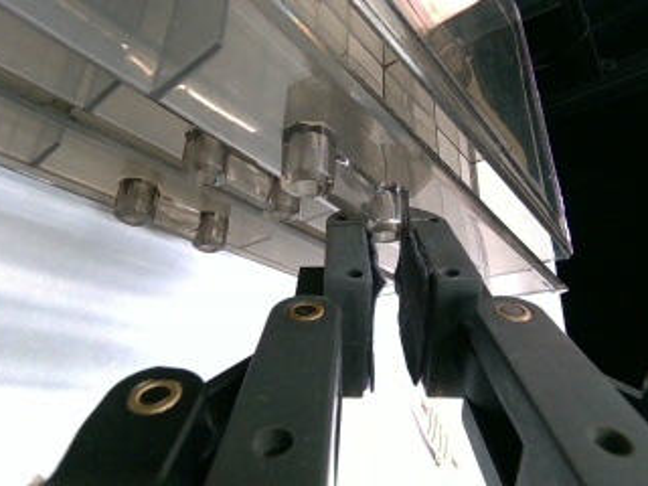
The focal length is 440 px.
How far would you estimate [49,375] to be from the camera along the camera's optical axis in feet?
0.386

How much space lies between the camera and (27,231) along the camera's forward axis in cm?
12.2

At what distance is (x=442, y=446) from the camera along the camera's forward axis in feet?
0.841

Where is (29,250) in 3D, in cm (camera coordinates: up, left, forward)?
(-0.2, 7.8, 12.1)

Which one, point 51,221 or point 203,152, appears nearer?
point 203,152

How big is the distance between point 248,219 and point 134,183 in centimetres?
3.5

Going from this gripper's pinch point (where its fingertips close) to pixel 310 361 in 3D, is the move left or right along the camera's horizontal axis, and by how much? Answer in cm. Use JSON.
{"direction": "left", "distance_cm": 1.9}

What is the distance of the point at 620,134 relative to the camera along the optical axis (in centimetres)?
136.2

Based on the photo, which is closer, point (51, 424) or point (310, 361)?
point (310, 361)

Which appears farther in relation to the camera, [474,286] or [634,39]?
[634,39]

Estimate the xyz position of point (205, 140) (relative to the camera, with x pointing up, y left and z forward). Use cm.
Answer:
(2.0, 2.3, 8.9)

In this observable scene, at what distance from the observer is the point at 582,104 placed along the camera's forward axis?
1438mm

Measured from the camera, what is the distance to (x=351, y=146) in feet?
0.273

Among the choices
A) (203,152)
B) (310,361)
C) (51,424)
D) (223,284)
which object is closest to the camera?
(310,361)

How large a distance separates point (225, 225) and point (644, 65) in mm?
1848

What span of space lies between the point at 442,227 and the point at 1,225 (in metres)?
0.111

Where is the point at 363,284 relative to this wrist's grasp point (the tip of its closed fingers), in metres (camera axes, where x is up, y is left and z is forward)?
(-0.005, 0.010, -0.031)

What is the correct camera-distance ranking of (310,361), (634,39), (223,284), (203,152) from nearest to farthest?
(310,361) < (203,152) < (223,284) < (634,39)

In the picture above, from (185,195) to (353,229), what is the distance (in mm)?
53

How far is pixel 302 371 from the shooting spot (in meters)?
0.060

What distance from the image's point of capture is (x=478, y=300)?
7.6 centimetres

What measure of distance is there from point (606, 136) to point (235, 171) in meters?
1.625

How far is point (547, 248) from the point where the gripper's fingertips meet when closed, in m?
0.080

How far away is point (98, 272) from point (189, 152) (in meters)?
0.064

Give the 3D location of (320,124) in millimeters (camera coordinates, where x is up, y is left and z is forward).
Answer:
(21, 0, 78)

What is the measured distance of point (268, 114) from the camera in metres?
0.077

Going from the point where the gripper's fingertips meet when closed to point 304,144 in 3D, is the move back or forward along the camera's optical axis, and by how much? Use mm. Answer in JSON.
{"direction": "back", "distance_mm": 32}
